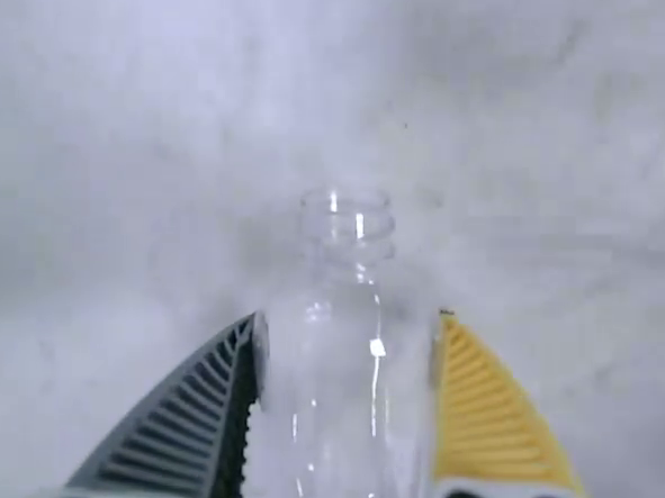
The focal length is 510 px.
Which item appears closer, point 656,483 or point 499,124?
point 499,124

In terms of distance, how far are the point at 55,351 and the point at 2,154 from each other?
2.16 inches

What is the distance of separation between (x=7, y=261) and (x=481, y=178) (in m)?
0.123

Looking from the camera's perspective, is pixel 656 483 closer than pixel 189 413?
No

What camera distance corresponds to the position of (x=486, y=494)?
0.246 feet

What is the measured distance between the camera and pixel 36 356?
14.2 cm

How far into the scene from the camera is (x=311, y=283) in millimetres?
127

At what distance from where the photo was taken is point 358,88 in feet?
0.381

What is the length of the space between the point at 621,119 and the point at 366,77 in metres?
0.059

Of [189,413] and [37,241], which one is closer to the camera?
[189,413]

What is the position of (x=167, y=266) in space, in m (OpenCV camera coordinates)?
(-0.043, 0.005, 0.132)

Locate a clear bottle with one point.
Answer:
(344, 353)

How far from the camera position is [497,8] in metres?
0.110

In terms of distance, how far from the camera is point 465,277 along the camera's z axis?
0.429ft

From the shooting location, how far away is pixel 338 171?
0.123 metres

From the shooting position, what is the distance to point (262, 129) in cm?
12.0

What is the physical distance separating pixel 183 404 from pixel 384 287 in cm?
5.5

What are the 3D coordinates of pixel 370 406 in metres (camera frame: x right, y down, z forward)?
(0.010, 0.042, 0.135)
